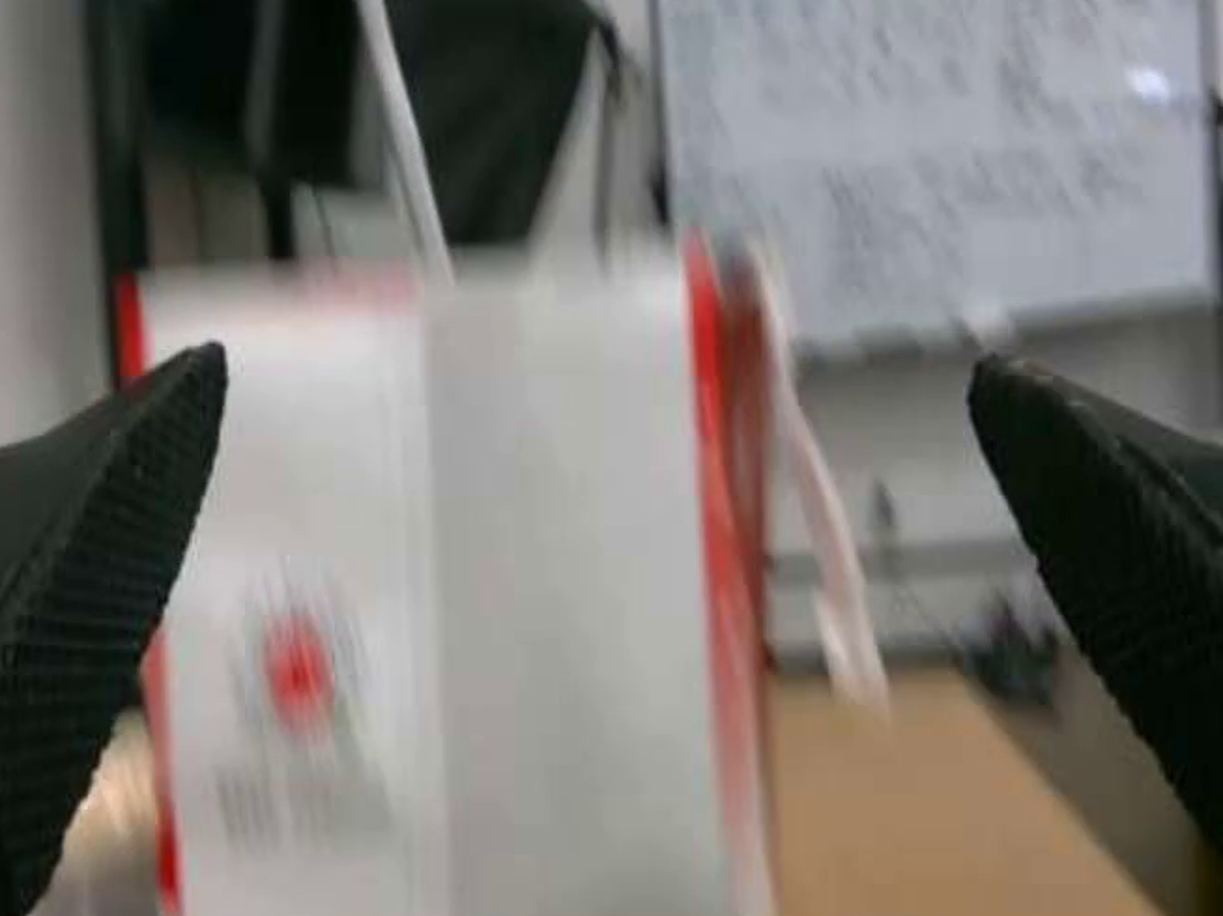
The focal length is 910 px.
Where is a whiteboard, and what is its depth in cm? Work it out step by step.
Position in the image: (941, 100)
Edge pixels: (666, 153), (1209, 77)
Size in pixels = √((1209 - 666)² + (153 - 77)²) = 548 px
Physical size ≈ 143.2 cm
Depth = focal length × physical size / size in pixels = 910 × 143.2 / 548 = 237.8 cm
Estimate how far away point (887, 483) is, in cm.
279.8
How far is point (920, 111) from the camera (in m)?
2.432
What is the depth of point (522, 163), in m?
1.319
